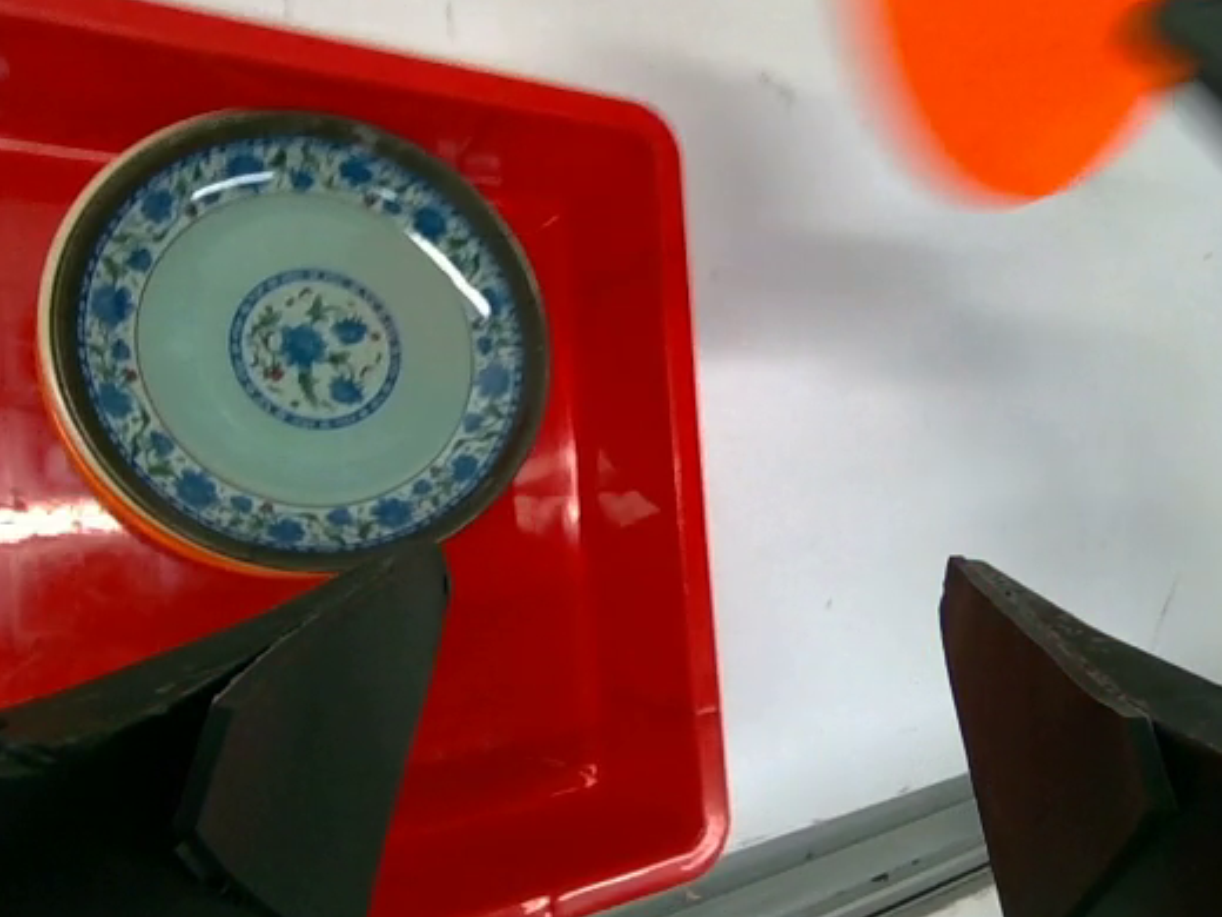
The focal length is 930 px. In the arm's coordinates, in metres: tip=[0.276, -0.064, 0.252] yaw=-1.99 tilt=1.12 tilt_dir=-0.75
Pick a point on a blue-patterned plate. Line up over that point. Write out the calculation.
Blue-patterned plate: pixel (292, 328)
Spot straight below the gripper: (351, 581)
Gap right in the picture ≈ -0.034 m
Gap up in the picture ≈ 0.082 m
Picture right, in the arm's axes = (cos(yaw), sin(yaw)) = (cos(-1.99), sin(-1.99)) = (-0.407, -0.913)
Picture up, in the arm's axes = (-sin(yaw), cos(yaw)) = (0.913, -0.407)
Move = gap right × picture right + gap up × picture up = -0.034 × (-0.407, -0.913) + 0.082 × (0.913, -0.407) = (0.089, -0.002) m
Target = tip + move = (0.276, -0.064) + (0.089, -0.002) = (0.365, -0.066) m
Distance to move = √(0.089² + (-0.002)²) = 0.089 m
Lined up to begin with (within 0.02 m)? 0.089 ≥ 0.02, so no
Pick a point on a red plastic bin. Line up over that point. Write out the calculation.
Red plastic bin: pixel (565, 781)
Spot straight below the gripper: (351, 581)
Gap right in the picture ≈ 0.090 m
Gap up in the picture ≈ -0.081 m
Picture right, in the arm's axes = (cos(yaw), sin(yaw)) = (cos(-1.99), sin(-1.99)) = (-0.407, -0.913)
Picture up, in the arm's axes = (-sin(yaw), cos(yaw)) = (0.913, -0.407)
Move = gap right × picture right + gap up × picture up = 0.090 × (-0.407, -0.913) + (-0.081) × (0.913, -0.407) = (-0.111, -0.049) m
Target = tip + move = (0.276, -0.064) + (-0.111, -0.049) = (0.165, -0.113) m
Distance to move = √((-0.111)² + (-0.049)²) = 0.121 m
Lined up to begin with (within 0.02 m)? 0.121 ≥ 0.02, so no
